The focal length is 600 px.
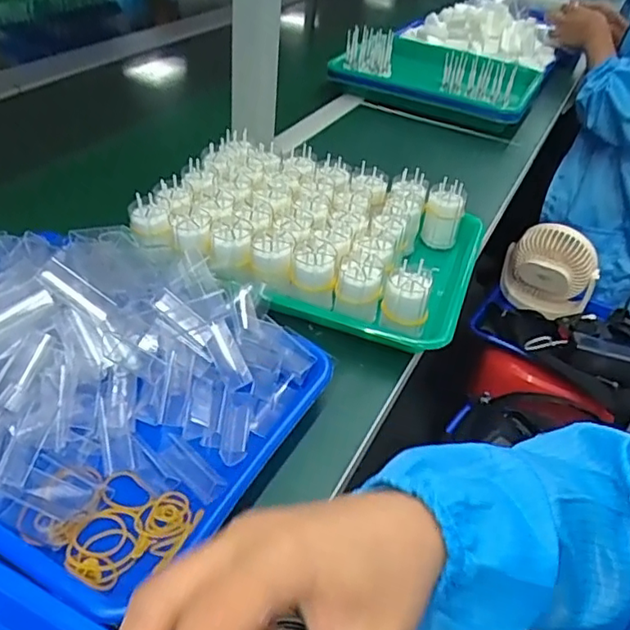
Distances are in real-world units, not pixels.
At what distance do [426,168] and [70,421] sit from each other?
0.758 m

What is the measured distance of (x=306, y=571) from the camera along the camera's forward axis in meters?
0.204

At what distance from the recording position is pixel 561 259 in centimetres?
105.4

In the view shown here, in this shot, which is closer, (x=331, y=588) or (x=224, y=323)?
(x=331, y=588)

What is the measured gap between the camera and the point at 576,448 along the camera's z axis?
0.375 m

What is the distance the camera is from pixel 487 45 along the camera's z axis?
1.157 metres

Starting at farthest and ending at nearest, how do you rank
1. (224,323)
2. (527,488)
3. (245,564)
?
(224,323) > (527,488) > (245,564)

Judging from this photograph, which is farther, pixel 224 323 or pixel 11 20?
pixel 11 20

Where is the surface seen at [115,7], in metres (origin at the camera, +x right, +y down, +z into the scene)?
(-0.553, -0.852, 1.652)

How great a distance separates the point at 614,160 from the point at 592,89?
141 mm

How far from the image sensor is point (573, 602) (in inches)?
12.50

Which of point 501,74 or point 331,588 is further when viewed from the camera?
point 501,74

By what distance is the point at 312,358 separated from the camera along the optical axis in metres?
0.473

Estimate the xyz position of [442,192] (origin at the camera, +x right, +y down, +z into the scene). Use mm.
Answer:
(135, -130, 631)

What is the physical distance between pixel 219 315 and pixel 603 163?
933 mm

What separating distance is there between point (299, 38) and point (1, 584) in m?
2.780

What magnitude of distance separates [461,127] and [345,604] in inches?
33.48

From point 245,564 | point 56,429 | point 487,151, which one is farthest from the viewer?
point 487,151

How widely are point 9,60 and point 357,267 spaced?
171.9 centimetres

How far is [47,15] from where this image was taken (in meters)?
1.564

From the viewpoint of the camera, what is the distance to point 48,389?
1.331 ft

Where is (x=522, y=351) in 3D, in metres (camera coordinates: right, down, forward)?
(0.361, 0.063, 1.037)

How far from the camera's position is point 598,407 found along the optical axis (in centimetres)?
96.2
